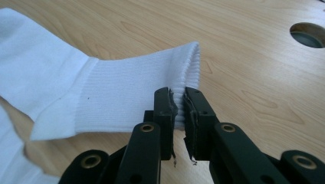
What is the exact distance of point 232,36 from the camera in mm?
224

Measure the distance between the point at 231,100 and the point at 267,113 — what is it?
36mm

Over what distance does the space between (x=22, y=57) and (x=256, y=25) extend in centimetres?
30.0

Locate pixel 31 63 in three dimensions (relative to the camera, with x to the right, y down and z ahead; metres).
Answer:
(-0.148, -0.032, 0.188)

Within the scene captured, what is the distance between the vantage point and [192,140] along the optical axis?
0.080m

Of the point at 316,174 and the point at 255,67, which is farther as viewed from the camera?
the point at 255,67

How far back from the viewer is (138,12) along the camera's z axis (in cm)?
26.0

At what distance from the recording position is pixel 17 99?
0.585ft

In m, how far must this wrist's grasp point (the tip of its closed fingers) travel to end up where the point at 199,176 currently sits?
0.074

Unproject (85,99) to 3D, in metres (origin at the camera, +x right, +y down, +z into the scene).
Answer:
(-0.071, 0.007, 0.154)

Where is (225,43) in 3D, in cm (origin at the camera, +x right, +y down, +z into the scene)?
(8.3, -6.2, 21.7)

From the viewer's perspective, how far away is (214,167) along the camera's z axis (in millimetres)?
74

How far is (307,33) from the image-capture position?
8.94 inches

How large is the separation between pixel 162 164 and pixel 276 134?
4.33 inches

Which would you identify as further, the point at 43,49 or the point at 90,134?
the point at 43,49

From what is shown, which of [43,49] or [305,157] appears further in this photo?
[43,49]

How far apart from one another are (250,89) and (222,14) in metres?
0.132

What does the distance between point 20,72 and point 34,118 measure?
0.202ft

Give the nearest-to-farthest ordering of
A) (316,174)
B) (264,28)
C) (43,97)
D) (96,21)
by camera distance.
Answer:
(316,174) < (43,97) < (264,28) < (96,21)

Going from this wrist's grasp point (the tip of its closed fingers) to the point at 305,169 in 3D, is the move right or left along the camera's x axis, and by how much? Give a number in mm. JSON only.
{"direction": "right", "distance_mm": 36}

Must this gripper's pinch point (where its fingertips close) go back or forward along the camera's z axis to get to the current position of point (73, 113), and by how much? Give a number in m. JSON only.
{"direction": "forward", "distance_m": 0.028}

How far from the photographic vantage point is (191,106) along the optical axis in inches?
3.43

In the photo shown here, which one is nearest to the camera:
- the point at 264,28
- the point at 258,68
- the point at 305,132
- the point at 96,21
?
the point at 305,132

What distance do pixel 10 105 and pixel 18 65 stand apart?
45mm

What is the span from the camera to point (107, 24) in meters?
0.247

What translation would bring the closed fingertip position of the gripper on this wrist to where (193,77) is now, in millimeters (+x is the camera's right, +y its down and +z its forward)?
(17, -18, 28)

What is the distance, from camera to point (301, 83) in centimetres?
18.2
